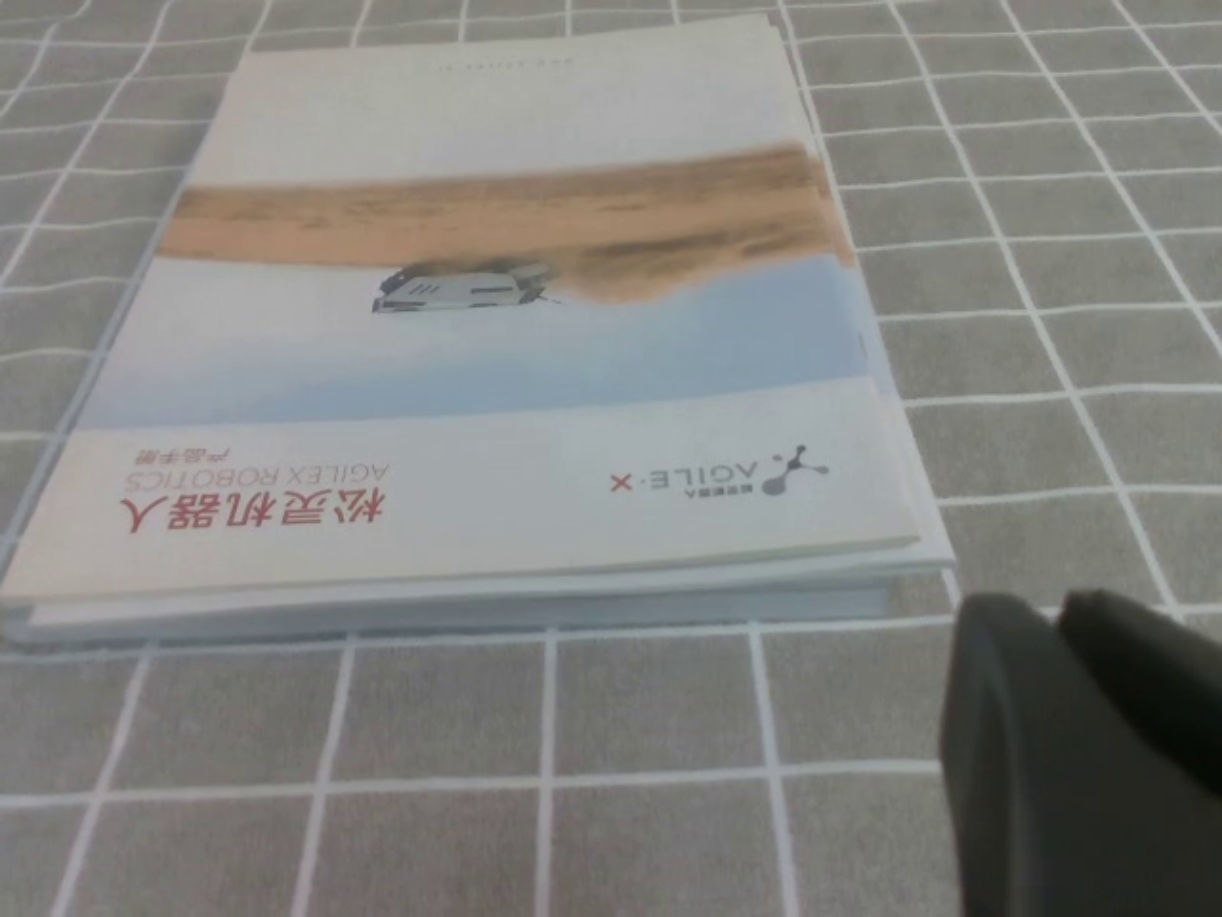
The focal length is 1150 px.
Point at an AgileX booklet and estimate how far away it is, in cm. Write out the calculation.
Position in the image: (503, 323)
Edge pixels: (109, 356), (867, 307)
Apparent span = √((867 − 109)² + (356 − 307)²) = 760 px
Physical span ≈ 21.6 cm
Distance = focal length × physical span ÷ apparent span = 1150 × 21.6 ÷ 760 = 32.7 cm
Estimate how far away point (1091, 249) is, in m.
0.371
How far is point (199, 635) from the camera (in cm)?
27.4
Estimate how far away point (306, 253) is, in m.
0.367
